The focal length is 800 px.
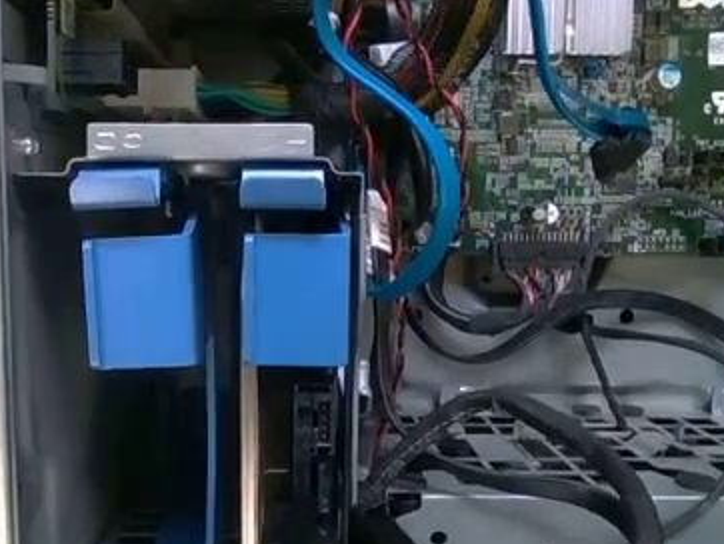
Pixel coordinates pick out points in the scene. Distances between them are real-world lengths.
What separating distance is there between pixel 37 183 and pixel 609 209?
215 mm

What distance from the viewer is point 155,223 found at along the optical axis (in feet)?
0.51

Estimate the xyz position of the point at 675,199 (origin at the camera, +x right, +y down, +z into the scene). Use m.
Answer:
(0.110, -0.026, 0.297)

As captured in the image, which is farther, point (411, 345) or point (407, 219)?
point (411, 345)

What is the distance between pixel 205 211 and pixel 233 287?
17 mm

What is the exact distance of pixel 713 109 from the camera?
0.990 feet

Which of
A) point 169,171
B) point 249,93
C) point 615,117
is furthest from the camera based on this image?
point 615,117

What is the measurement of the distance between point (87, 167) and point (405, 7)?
12.7cm

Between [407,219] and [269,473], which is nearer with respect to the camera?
[269,473]

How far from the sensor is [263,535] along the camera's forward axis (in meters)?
0.16

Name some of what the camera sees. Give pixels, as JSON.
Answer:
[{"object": "looping blue cable", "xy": [443, 185]}, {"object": "thin blue wire", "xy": [213, 487]}]

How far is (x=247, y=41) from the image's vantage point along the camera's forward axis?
10.92 inches

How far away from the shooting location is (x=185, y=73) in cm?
20.2

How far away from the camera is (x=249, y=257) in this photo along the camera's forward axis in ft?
0.50

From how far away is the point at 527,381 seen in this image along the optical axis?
313mm

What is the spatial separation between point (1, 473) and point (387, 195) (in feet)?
0.45

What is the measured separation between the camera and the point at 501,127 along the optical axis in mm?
291

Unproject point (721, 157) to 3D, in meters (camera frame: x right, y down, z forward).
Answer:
(0.128, -0.041, 0.301)
